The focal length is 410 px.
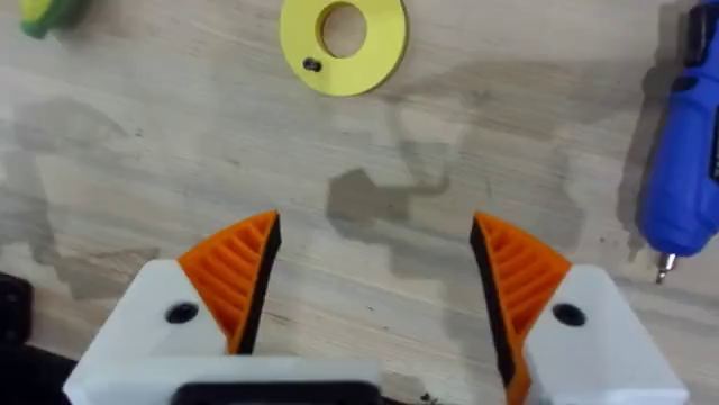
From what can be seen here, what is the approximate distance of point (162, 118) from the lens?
339mm

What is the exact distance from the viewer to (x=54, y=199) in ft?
1.220

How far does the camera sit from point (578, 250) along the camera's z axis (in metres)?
0.315

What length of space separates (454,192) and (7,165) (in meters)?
0.397

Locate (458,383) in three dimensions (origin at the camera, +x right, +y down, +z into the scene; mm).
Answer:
(82, 162, 356)

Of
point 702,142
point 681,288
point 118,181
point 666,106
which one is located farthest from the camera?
point 118,181

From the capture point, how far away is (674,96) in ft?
0.844

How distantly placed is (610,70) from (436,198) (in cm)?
14.9

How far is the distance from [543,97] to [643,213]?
0.104 meters

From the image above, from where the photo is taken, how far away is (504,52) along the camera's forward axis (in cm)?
29.0

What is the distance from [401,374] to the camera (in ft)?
1.189

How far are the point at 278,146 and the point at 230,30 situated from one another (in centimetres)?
9.4

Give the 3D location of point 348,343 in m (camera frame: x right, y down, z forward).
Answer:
(-0.014, 0.130, 0.362)

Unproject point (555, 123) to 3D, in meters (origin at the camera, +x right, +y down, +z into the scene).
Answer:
(0.138, -0.052, 0.296)

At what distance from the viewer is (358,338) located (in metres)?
0.360

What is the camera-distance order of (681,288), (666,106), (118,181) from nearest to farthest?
(666,106), (681,288), (118,181)

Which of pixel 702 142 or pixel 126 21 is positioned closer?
pixel 702 142

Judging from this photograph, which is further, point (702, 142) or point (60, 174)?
point (60, 174)

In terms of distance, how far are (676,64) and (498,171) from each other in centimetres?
13.4

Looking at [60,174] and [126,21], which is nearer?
[126,21]

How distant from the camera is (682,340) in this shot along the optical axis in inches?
12.61

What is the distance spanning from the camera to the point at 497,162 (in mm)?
308

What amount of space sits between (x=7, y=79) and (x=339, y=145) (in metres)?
0.294
